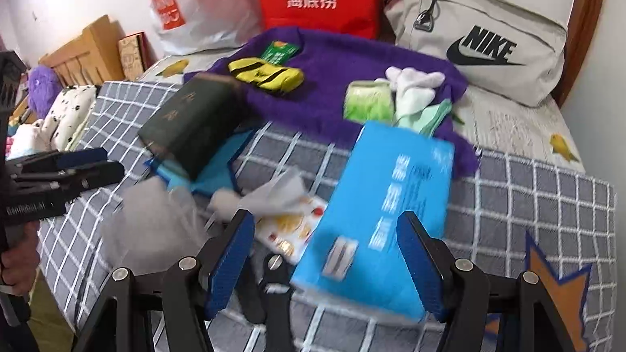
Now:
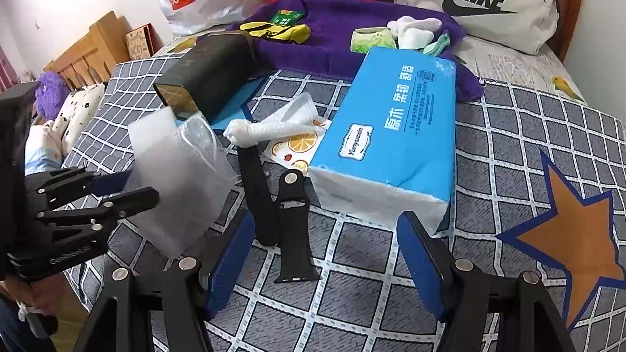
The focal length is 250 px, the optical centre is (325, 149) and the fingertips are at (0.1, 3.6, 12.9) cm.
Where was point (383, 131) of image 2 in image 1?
[366, 252]
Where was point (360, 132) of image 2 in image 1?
[344, 249]
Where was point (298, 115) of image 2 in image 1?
[284, 195]
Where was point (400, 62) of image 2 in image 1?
[395, 150]
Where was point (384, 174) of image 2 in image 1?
[363, 294]
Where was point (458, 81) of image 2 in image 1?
[455, 160]
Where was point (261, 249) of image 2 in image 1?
[247, 325]
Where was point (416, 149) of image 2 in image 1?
[397, 273]
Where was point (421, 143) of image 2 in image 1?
[402, 266]
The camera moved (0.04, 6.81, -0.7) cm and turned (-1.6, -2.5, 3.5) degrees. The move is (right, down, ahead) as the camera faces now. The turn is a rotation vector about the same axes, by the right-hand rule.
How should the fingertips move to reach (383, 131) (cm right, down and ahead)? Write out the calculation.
In image 1: (366, 252)
Lens distortion: small
Without the rotation = (366, 252) rotated by (1.6, 2.5, -3.5) degrees = (383, 242)
Parallax in y = 242 - 131 = 111 px
Pixels from centre = 242 - 149 = 93 px
Depth = (focal length × move down - pixels from centre × move ahead) / parallax = (250 × 6.81 - 93 × (-0.7)) / 111 = (1702.5 - (-65.1)) / 111 = 1767.6 / 111 = 15.9 cm
Right of the camera = (x - centre x) × depth / focal length = (383 - 325) × 15.9 / 250 = 3.7 cm
Down from the camera = (y - centre y) × depth / focal length = (131 - 149) × 15.9 / 250 = -1.1 cm
Offset = (right, down, depth) - fingertips = (3.7, -1.1, 15.9) - (0.1, 3.6, 12.9) = (3.6, -4.7, 3.0) cm
Would the fingertips close on that exact spot? no
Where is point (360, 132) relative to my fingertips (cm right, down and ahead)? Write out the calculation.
In image 1: (344, 249)
Lens distortion: small
Without the rotation = (344, 249) rotated by (1.6, 2.5, -3.5) degrees = (361, 240)
Parallax in y = 240 - 132 = 108 px
Pixels from centre = 240 - 149 = 91 px
Depth = (focal length × move down - pixels from centre × move ahead) / parallax = (250 × 6.81 - 91 × (-0.7)) / 108 = (1702.5 - (-63.7)) / 108 = 1766.2 / 108 = 16.4 cm
Right of the camera = (x - centre x) × depth / focal length = (360 - 325) × 16.4 / 250 = 2.3 cm
Down from the camera = (y - centre y) × depth / focal length = (132 - 149) × 16.4 / 250 = -1.1 cm
Offset = (right, down, depth) - fingertips = (2.3, -1.1, 16.4) - (0.1, 3.6, 12.9) = (2.2, -4.7, 3.5) cm
Would the fingertips close on that exact spot? no
